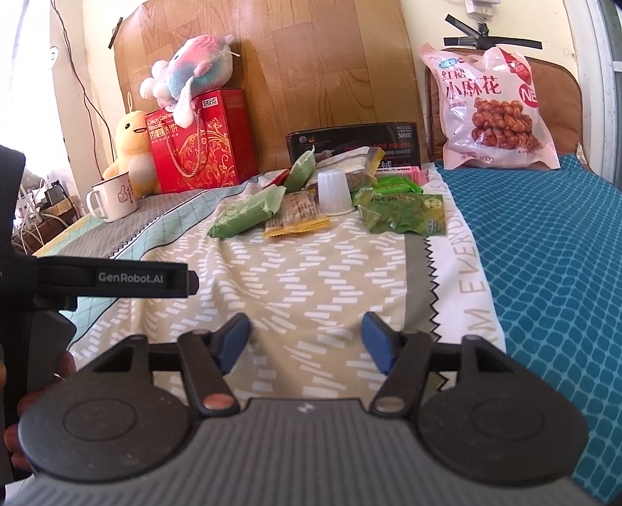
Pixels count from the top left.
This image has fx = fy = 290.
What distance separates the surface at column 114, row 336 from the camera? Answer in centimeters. Around 18.7 centimeters.
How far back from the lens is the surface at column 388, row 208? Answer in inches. Around 10.5 inches.
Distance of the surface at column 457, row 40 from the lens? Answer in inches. Around 15.5 inches.
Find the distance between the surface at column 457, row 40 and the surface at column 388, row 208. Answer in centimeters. Around 44.3 centimeters.
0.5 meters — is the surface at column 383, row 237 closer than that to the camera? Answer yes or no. Yes.
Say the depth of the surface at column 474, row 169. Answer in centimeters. Around 37.2 centimeters.
